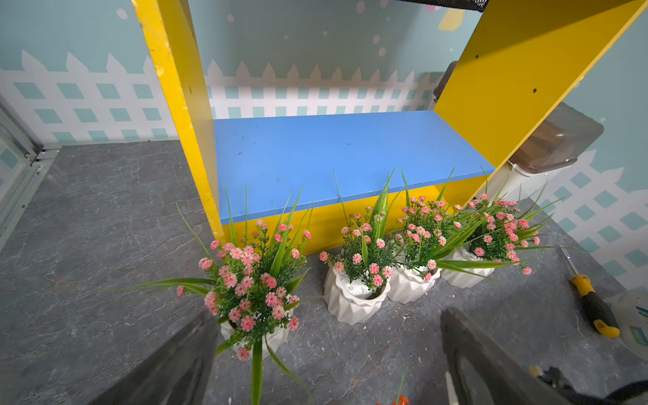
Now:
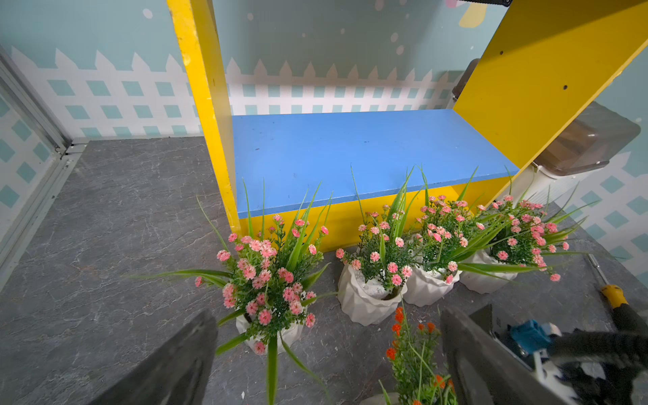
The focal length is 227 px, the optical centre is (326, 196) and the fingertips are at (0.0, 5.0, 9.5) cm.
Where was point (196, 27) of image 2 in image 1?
[169, 39]
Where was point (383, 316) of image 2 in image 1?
[368, 315]
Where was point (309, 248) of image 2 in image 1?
[292, 253]
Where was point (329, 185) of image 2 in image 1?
[311, 189]
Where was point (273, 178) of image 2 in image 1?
[256, 182]
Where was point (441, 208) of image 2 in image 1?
[421, 209]
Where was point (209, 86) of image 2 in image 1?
[184, 96]
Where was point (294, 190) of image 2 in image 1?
[277, 195]
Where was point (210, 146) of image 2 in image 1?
[187, 154]
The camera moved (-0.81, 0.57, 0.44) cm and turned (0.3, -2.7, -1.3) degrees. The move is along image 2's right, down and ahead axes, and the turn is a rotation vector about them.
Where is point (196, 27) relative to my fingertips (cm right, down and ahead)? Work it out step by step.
Match in image 1: (169, 39)
Lens distortion: small
Corrected for the turn = (169, 39) rotated by (-0.3, 2.7, 1.3) degrees = (188, 42)
Parallax in y = 42 − 27 = 15 px
Pixels from centre = 42 − 196 = -154 px
Depth = (focal length × move down − pixels from centre × move ahead) / parallax = (227 × 0.57 − (-154) × 0.44) / 15 = (129.39 − (-67.76)) / 15 = 197.15 / 15 = 13.1 cm
Right of the camera ≈ -7.5 cm
Down from the camera ≈ -9.2 cm
From the fingertips = (right, down, depth) − fingertips = (-7.5, -9.2, 13.1) − (0.0, 5.0, 9.5) = (-7.5, -14.2, 3.6) cm
Between the fingers? no
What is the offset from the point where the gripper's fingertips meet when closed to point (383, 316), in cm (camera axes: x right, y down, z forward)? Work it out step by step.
Match in image 1: (368, 315)
Lens distortion: small
Corrected for the turn = (368, 315) rotated by (-0.3, 2.7, 1.3) degrees = (377, 319)
Parallax in x = 377 − 383 = -6 px, too small to triangulate
Depth ≈ 31.2 cm
Right of the camera ≈ 7.8 cm
Down from the camera ≈ 15.5 cm
From the fingertips = (right, down, depth) − fingertips = (7.8, 15.5, 31.2) − (0.0, 5.0, 9.5) = (7.8, 10.5, 21.7) cm
Between the fingers? no
